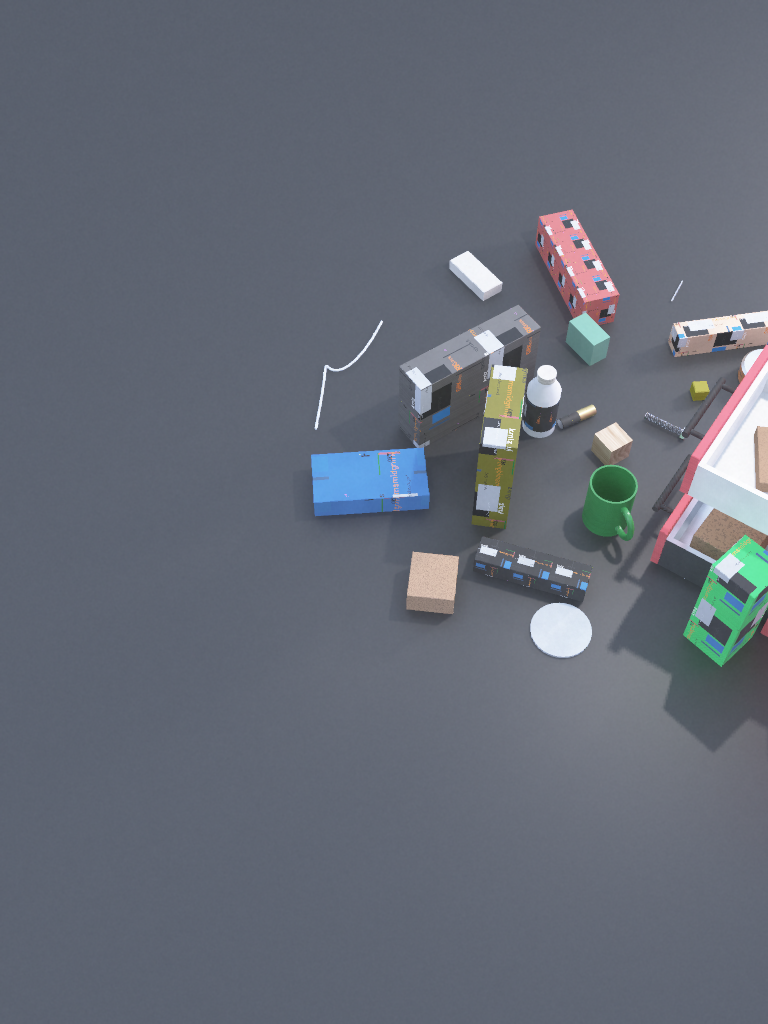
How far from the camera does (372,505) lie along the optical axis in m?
1.929

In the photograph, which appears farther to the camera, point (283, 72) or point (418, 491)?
point (283, 72)

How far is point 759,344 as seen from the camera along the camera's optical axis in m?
2.137

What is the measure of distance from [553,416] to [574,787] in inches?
23.92

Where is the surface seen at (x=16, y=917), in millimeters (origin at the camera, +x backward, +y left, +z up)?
(-1596, 472, -521)

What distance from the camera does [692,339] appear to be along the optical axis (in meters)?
2.094

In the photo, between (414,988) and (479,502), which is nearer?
(414,988)

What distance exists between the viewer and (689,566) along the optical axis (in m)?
1.839

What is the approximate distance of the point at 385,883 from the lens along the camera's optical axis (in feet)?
5.313

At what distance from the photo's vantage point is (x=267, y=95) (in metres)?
2.519

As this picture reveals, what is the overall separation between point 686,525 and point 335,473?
544 mm

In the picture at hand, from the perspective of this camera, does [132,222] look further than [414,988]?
Yes

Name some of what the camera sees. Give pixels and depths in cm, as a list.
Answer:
- box (730, 601): 167.8 cm

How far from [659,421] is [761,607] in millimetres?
428

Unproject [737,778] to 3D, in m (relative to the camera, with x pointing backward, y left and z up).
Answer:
(-1.700, -0.483, -0.364)

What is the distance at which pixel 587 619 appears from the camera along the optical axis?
183.4 cm

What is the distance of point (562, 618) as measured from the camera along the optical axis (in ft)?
6.021

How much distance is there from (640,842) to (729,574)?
1.230 feet
